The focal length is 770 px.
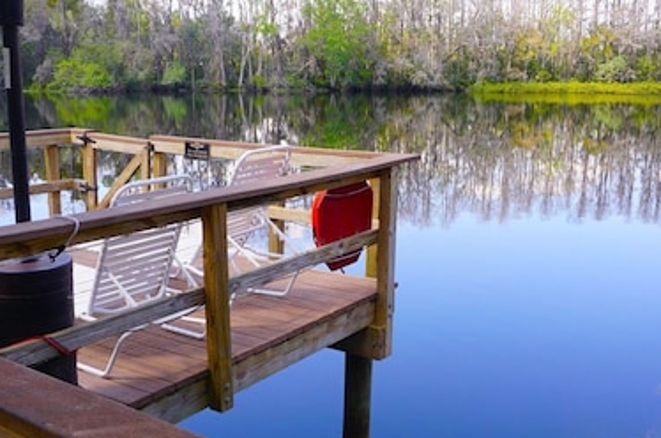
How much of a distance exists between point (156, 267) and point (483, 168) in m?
16.1

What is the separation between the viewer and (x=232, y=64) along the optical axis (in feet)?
154

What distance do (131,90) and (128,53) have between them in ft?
6.85

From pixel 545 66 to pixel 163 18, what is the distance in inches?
960

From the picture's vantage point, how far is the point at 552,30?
168 feet

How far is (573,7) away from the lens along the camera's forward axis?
53.9 meters

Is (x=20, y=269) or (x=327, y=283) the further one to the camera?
(x=327, y=283)

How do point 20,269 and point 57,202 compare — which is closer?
point 20,269

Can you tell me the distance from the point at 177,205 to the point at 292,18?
161 feet

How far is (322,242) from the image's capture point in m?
4.48

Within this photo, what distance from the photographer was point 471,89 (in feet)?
157

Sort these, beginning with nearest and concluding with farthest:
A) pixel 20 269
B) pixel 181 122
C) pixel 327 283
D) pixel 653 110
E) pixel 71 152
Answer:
pixel 20 269 → pixel 327 283 → pixel 71 152 → pixel 181 122 → pixel 653 110

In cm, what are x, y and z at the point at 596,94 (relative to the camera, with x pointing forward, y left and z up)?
(4526, -1567, 733)

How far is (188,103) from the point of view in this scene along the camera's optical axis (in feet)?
125

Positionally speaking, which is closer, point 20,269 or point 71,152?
point 20,269

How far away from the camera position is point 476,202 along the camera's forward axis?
15.1m

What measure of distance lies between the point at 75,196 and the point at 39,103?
2549 cm

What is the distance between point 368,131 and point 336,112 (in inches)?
344

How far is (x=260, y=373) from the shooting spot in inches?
143

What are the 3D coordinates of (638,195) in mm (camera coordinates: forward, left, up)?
(15957, -6428, 496)

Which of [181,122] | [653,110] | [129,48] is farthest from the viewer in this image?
[129,48]

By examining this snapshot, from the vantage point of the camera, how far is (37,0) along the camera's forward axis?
148ft

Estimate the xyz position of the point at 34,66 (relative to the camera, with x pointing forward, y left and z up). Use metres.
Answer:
(42.61, 16.18, 8.35)
